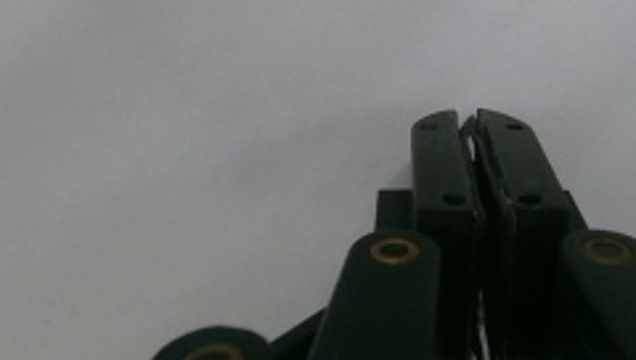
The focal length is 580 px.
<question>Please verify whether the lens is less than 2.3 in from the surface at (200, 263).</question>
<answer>no</answer>
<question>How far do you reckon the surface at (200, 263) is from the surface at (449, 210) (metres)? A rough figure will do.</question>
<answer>0.06 m</answer>
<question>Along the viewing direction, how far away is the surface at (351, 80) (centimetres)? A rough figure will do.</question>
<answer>11 cm</answer>
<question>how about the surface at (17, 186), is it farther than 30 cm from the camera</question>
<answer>no</answer>
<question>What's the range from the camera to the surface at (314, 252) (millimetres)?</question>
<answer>114 mm</answer>
